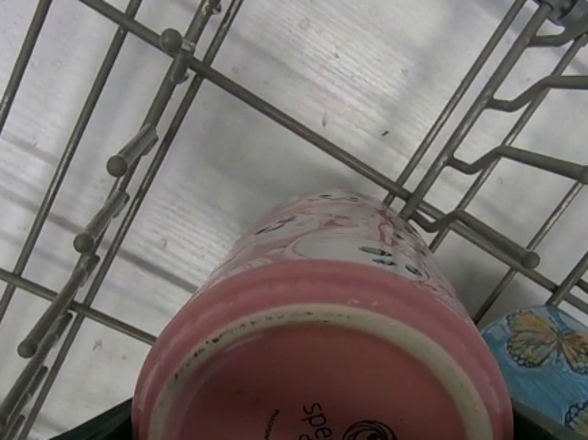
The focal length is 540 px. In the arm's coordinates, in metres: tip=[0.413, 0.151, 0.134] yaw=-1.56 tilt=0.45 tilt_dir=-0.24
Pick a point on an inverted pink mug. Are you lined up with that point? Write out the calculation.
Inverted pink mug: pixel (321, 412)
Going straight down, the gripper lands at: (313, 362)
Error right in the image ≈ -0.002 m
Error up in the image ≈ 0.009 m, ignoring height (the point only appears below the landing spot because of the viewpoint)
Image right, in the arm's axes = (cos(yaw), sin(yaw)) = (cos(-1.56), sin(-1.56)) = (0.011, -1.000)
Image up, in the arm's axes = (-sin(yaw), cos(yaw)) = (1.000, 0.011)
Move = error right × image right + error up × image up = -0.002 × (0.011, -1.000) + 0.009 × (1.000, 0.011) = (0.009, 0.002) m
Goal = tip + move = (0.413, 0.151) + (0.009, 0.002) = (0.422, 0.153) m
Length of the move = √(0.009² + 0.002²) = 0.009 m
Lined up (within 0.02 m)? 0.009 < 0.02, so yes
